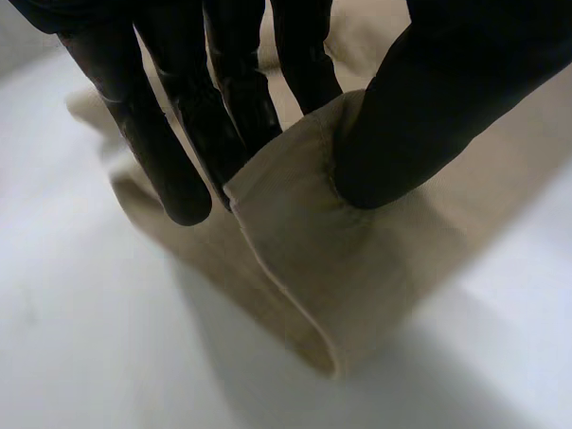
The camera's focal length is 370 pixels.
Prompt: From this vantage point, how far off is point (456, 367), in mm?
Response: 160 mm.

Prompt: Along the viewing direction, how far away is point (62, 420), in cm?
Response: 15.9 cm.

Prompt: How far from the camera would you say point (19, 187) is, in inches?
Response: 11.8 in.

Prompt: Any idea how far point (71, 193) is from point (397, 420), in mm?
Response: 247 mm.

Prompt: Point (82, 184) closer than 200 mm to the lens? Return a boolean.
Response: False

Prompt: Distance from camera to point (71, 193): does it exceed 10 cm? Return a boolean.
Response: True

